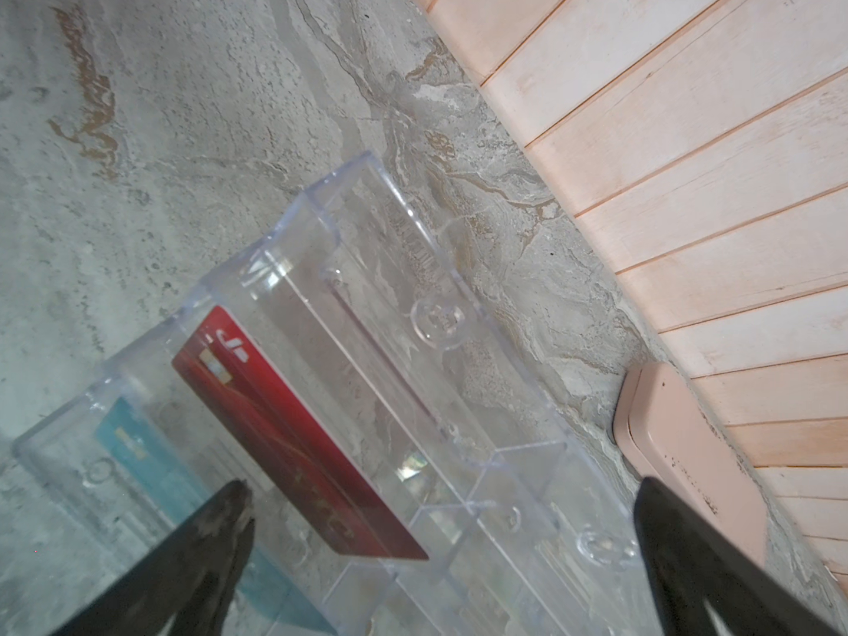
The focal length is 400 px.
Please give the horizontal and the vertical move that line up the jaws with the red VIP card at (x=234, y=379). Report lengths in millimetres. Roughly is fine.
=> Left: 58mm, then up: 17mm.
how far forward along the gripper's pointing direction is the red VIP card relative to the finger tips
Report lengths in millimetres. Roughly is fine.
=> 22mm.
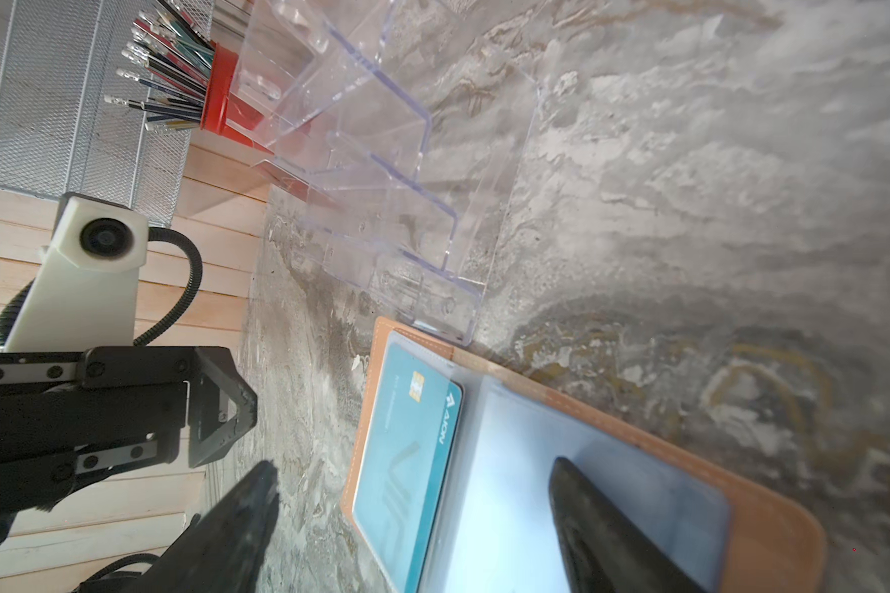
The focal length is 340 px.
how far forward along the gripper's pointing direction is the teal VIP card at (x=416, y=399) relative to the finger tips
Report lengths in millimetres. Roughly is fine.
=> 55mm.
